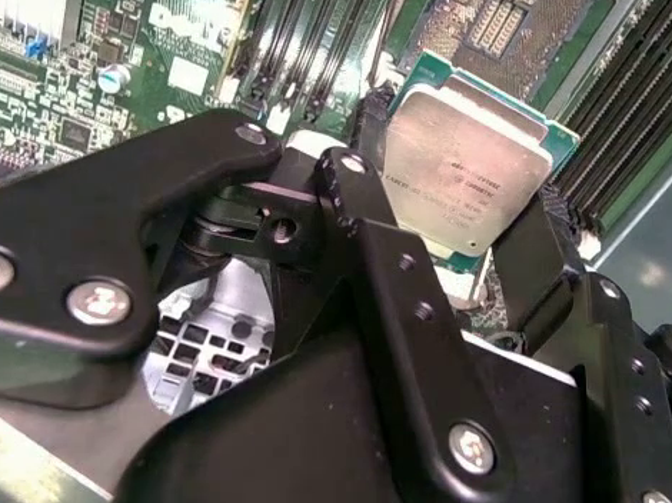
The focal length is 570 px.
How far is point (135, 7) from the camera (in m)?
0.20
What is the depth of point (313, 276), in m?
0.10
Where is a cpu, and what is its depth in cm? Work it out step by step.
Position in the image: (471, 156)
Opposite edges: (387, 123), (525, 205)
Size in the image = √((525 − 387)² + (205 − 123)²) = 161 px
True size ≈ 4.4 cm
Distance = focal length × true size / size in the image = 570 × 4.4 / 161 = 15.6 cm
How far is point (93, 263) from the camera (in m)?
0.07
